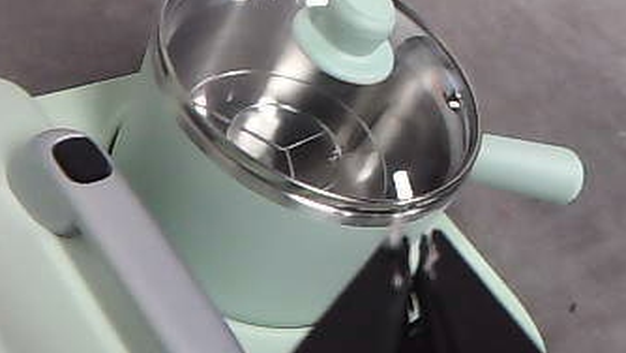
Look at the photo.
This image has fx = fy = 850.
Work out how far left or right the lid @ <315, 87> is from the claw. 45 mm to the left
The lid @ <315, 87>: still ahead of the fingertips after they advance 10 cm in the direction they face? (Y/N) Y
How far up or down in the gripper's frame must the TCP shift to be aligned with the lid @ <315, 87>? 75 mm down
